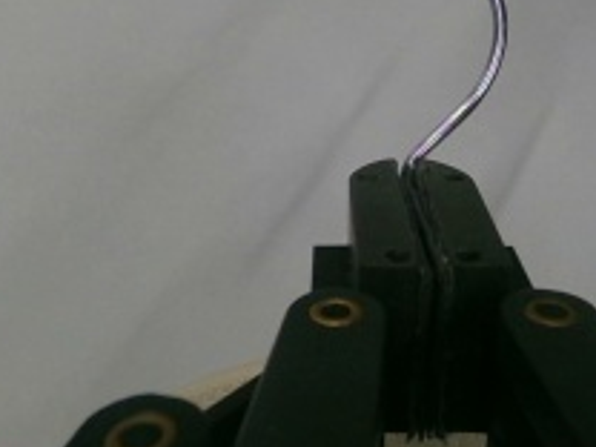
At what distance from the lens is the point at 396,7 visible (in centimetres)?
18.0

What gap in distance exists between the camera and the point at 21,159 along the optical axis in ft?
0.568

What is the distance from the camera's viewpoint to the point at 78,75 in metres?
0.183

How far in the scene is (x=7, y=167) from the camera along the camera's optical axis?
0.567 ft

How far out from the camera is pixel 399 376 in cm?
8.1

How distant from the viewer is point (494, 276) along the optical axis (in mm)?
77

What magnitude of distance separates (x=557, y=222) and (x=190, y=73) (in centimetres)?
10.8

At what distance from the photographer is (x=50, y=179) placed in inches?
6.69

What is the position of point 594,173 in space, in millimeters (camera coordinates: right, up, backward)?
(76, 13, -153)

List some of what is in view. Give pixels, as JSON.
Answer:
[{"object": "wire hook", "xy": [500, 7]}]

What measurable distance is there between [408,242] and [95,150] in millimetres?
114

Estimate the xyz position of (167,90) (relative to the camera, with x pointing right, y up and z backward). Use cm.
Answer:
(-3.7, 3.8, -17.7)

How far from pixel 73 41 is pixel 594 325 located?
0.556 feet

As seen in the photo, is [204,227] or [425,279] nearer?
[425,279]

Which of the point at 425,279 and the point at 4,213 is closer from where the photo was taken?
the point at 425,279

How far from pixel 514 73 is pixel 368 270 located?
0.113 m

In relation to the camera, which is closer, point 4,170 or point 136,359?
point 136,359

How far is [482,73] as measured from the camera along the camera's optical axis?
16.8 cm
